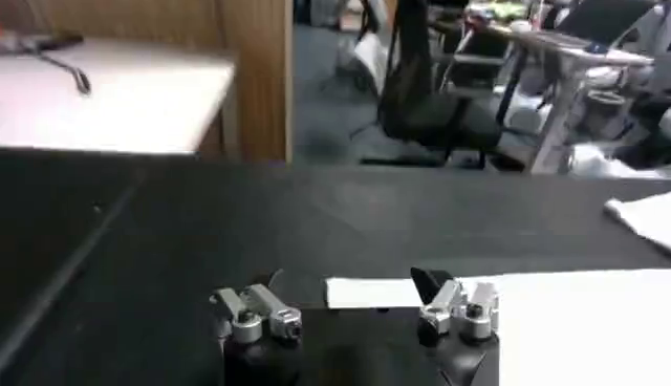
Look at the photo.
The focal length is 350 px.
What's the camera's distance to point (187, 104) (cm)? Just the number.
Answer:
62.1
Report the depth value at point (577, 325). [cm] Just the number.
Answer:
28.1
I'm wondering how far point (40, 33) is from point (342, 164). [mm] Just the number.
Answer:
1543
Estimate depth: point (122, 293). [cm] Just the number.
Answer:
27.2
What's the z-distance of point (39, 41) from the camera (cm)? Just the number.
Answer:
83.4
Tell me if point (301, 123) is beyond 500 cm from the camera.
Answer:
no
